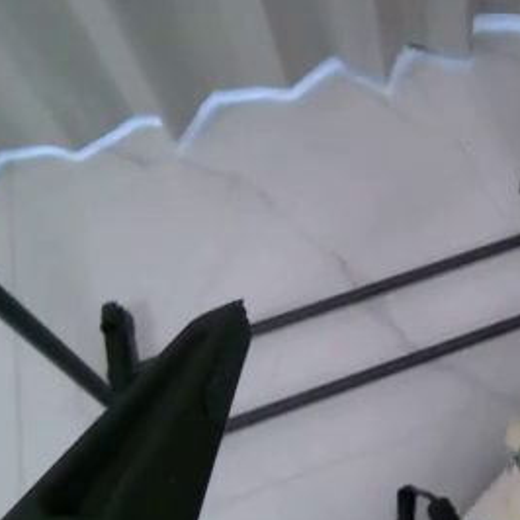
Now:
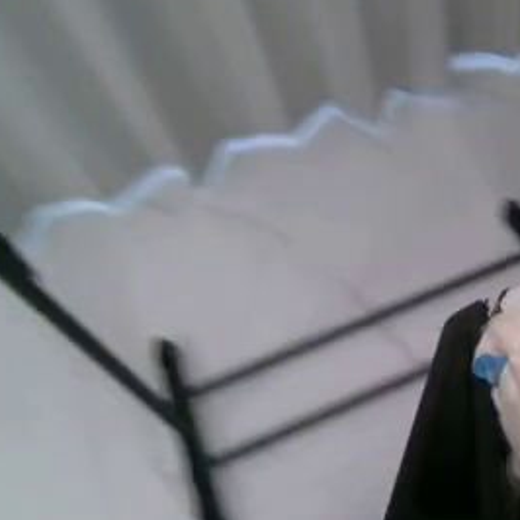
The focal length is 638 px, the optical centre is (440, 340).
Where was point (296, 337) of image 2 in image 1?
[270, 311]
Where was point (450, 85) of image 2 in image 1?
[472, 46]
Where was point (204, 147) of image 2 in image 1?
[186, 94]
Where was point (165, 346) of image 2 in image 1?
[117, 314]
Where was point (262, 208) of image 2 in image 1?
[247, 166]
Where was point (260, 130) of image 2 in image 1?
[254, 83]
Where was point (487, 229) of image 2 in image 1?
[501, 203]
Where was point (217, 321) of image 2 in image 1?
[181, 288]
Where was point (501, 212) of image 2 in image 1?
out of view
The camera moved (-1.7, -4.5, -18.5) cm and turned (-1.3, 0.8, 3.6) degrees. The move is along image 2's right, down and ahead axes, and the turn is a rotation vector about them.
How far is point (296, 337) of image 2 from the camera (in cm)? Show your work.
Same point in image 1: (270, 311)
Lens distortion: small
Corrected for the turn = (270, 311) rotated by (1.3, -0.8, -3.6) degrees = (258, 307)
Shift in x = 258 - 296 = -38 px
Pixels from centre = 258 - 440 = -182 px
Depth = (focal length * move right - pixels from centre * move ahead) / shift = (638 * (-1.7) - (-182) * (-18.5)) / (-38) = (-1084.6 - 3367) / (-38) = -4451.6 / (-38) = 117.1 cm
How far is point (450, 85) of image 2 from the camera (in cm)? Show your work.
Same point in image 1: (472, 46)
Lens distortion: small
Corrected for the turn = (472, 46) rotated by (1.3, -0.8, -3.6) degrees = (444, 27)
Shift in y = 27 - 85 = -58 px
Pixels from centre = 27 - 340 = -313 px
Depth = (focal length * move down - pixels from centre * move ahead) / shift = (638 * (-4.5) - (-313) * (-18.5)) / (-58) = (-2871 - 5790.5) / (-58) = -8661.5 / (-58) = 149.3 cm
